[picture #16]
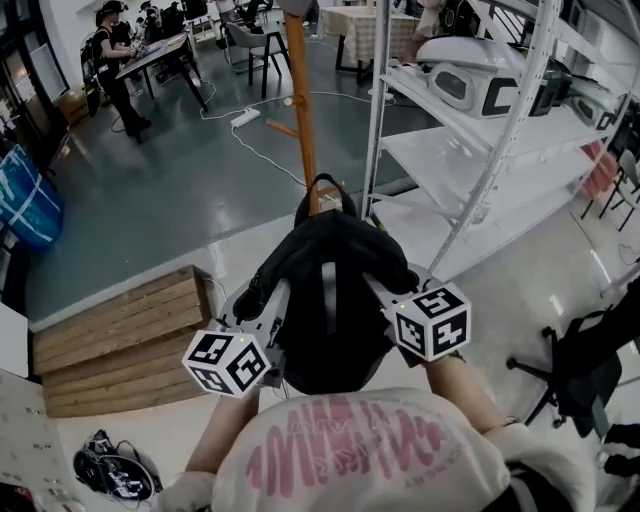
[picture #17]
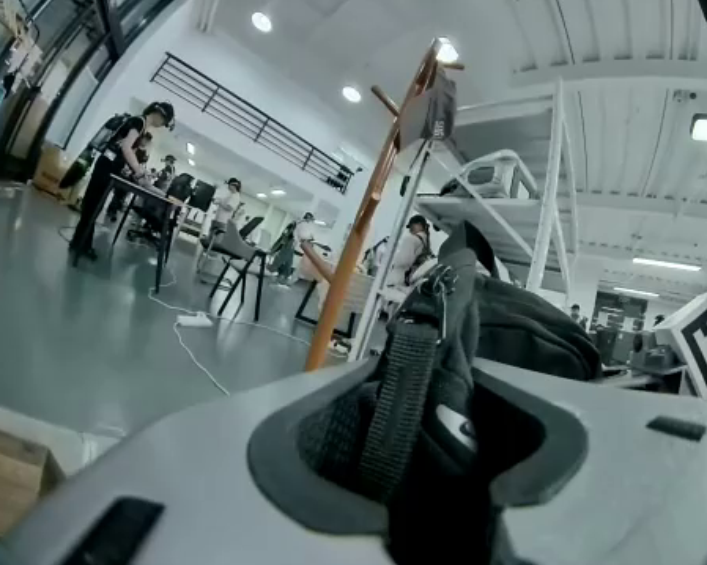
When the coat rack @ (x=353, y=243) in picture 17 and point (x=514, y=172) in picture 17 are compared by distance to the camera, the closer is the coat rack @ (x=353, y=243) in picture 17.
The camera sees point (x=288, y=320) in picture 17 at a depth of 2.61 m.
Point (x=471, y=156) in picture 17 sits 1.08 m from the camera.
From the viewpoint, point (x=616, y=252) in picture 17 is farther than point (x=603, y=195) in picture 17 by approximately 0.89 m.
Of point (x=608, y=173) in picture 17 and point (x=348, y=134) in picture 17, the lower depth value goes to point (x=608, y=173) in picture 17.
